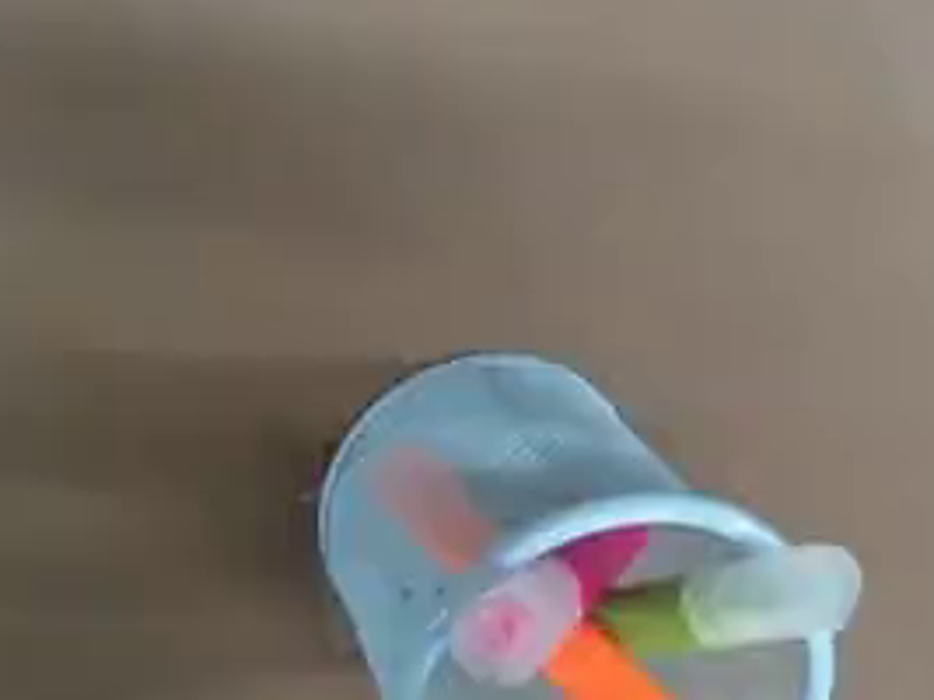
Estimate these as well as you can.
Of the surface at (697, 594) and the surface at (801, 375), the surface at (697, 594) is higher.
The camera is 12 inches above the table.
